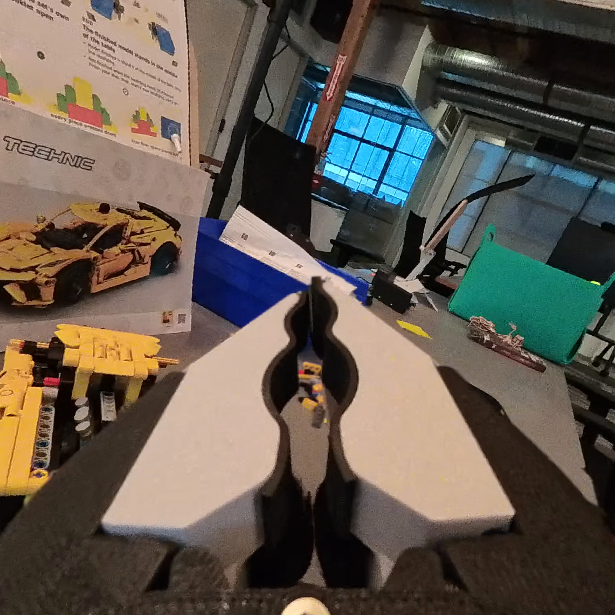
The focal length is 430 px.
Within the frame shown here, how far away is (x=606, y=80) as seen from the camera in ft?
15.16

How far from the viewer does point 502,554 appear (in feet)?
0.19

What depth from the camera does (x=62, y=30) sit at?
405 mm

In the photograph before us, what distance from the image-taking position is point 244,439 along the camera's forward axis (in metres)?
0.08

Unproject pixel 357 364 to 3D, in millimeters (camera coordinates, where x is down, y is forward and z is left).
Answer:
(13, 96, -11)

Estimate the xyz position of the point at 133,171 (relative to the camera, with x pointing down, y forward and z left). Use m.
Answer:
(-0.128, 0.426, 0.166)

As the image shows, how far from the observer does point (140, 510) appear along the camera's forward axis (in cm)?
6.5

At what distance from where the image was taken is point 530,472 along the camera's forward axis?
0.07 metres

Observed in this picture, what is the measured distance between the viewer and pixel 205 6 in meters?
4.49

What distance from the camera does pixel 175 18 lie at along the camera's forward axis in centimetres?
52.4

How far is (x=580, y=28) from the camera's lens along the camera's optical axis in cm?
313.0
